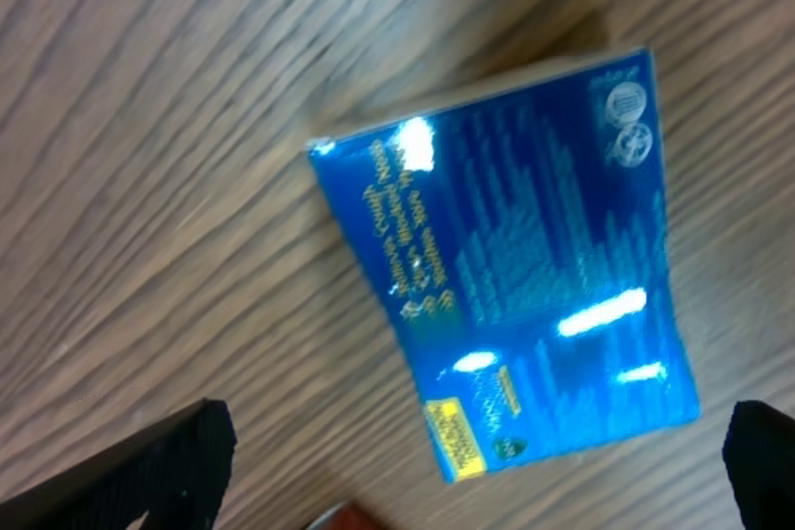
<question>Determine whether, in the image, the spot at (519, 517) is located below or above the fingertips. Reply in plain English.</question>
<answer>In the image, the spot at (519, 517) is below the fingertips.</answer>
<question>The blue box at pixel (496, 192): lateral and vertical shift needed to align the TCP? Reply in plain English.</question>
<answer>Shift it 0.6 cm right and 2.9 cm up.</answer>
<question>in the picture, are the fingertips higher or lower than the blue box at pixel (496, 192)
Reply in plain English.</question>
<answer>In the picture, the fingertips appear lower than the blue box at pixel (496, 192).</answer>
